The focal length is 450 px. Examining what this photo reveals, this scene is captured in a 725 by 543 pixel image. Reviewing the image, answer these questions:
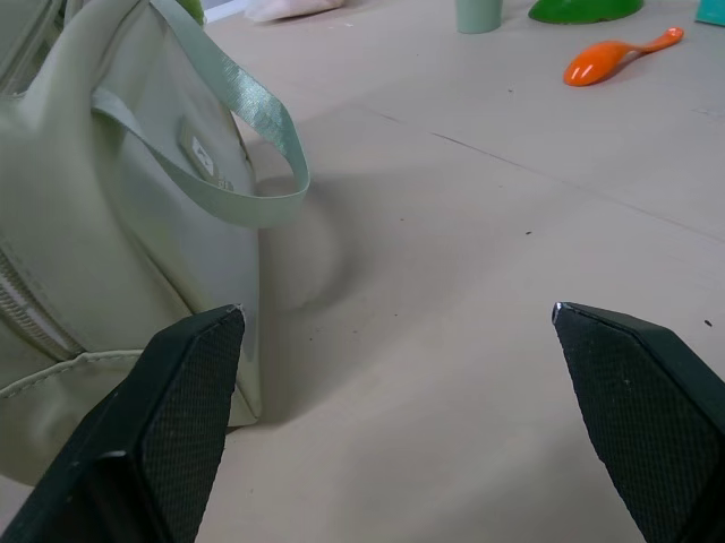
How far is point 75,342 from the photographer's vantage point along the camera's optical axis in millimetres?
120

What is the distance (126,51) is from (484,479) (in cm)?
18.6

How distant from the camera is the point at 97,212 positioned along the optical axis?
0.12 m

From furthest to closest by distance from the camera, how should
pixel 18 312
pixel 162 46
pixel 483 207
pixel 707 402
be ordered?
1. pixel 483 207
2. pixel 162 46
3. pixel 18 312
4. pixel 707 402

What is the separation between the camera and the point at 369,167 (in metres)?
0.32

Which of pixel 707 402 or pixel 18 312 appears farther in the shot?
pixel 18 312

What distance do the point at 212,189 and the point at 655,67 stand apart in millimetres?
368

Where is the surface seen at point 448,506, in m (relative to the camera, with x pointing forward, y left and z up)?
(0.141, -0.029, -0.075)

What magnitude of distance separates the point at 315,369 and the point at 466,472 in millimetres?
79

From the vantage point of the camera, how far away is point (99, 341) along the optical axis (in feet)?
0.40

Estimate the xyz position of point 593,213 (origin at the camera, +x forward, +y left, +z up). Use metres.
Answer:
(0.238, -0.127, 0.031)

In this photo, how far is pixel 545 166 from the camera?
28.0cm

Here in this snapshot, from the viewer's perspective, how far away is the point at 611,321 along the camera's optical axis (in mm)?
81

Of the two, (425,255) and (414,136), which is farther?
(414,136)

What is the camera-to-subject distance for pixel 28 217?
0.11m

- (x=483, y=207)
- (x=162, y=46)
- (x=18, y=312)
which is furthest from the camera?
(x=483, y=207)

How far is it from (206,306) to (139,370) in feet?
0.26

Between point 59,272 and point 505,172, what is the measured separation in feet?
0.82

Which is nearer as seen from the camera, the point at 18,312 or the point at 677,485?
the point at 677,485

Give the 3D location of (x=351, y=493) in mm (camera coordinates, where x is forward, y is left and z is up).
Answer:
(154, 2, -77)

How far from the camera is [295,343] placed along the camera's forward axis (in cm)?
21.2

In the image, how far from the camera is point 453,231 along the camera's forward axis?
25.0cm
